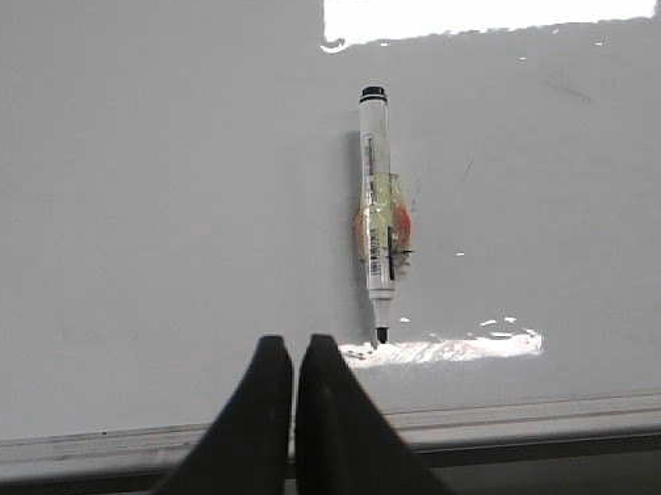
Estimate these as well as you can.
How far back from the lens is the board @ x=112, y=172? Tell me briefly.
The board @ x=112, y=172 lies at roughly 35.6 centimeters from the camera.
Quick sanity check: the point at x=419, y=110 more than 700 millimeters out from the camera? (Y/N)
N
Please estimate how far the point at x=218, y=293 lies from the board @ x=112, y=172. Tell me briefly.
A straight line from the point at x=218, y=293 to the board @ x=112, y=172 would be 9.2 centimeters long.
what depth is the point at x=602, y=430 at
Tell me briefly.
In this image, the depth of the point at x=602, y=430 is roughly 33.9 centimeters.
